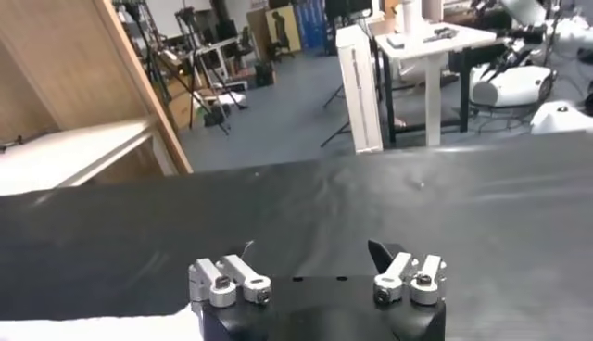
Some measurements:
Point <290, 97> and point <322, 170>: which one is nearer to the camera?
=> point <322, 170>
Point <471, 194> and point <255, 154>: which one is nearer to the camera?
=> point <471, 194>
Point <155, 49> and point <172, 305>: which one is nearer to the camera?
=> point <172, 305>
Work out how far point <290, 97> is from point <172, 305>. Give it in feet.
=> 13.0
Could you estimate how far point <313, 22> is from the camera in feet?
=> 21.7
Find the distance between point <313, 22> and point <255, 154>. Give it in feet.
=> 16.5
